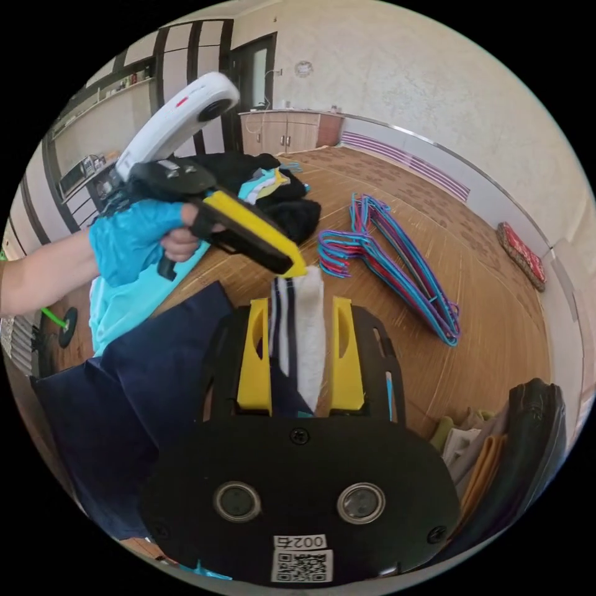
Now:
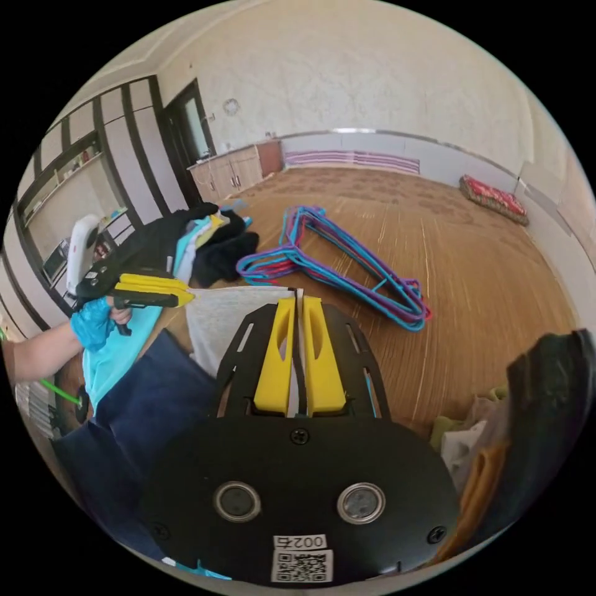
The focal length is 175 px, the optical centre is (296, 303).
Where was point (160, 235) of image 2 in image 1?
[216, 172]
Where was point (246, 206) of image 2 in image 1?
[300, 171]
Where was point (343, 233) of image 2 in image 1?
[408, 240]
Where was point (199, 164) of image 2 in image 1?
[253, 113]
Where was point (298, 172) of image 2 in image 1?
[354, 155]
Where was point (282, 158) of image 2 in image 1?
[339, 135]
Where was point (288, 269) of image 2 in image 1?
[351, 254]
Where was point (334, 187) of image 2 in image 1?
[390, 184]
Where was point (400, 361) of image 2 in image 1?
[427, 365]
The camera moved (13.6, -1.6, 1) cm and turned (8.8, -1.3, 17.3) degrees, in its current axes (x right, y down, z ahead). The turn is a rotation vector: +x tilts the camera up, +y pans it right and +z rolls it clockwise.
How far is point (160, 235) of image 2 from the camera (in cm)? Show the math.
In image 1: (216, 172)
Lens distortion: too large to triangulate
Depth by eye ≈ 48.3 cm
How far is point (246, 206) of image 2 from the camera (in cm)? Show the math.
In image 1: (300, 171)
Lens distortion: too large to triangulate
Depth by eye ≈ 87.8 cm
